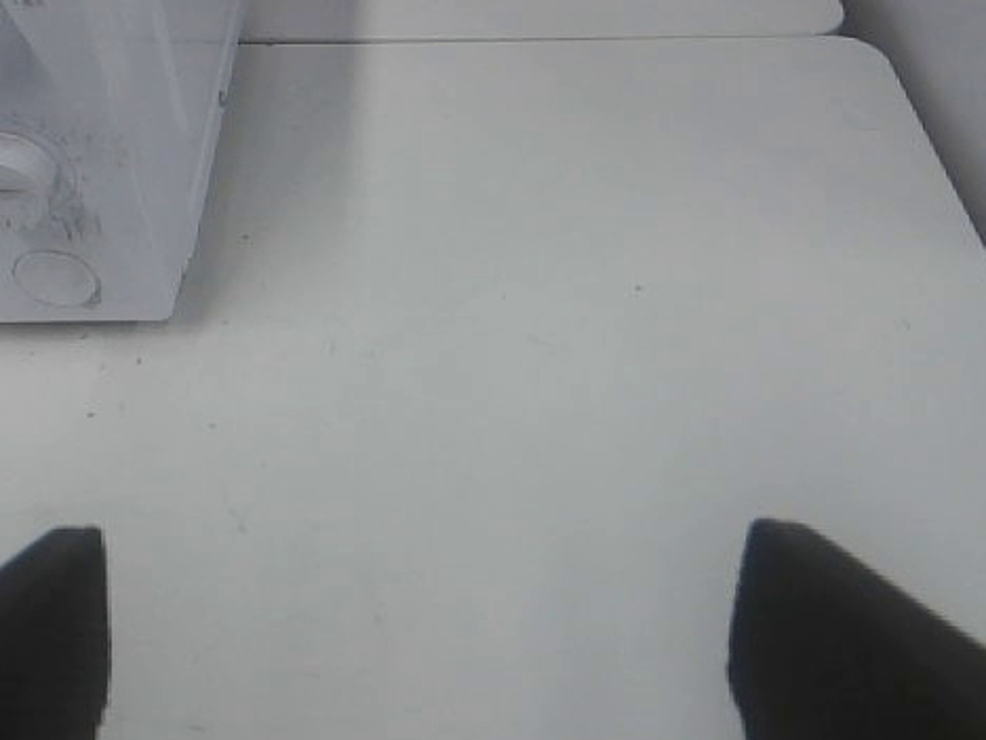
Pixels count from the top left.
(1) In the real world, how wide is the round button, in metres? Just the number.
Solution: 0.035
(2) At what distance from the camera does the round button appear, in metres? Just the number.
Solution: 0.462
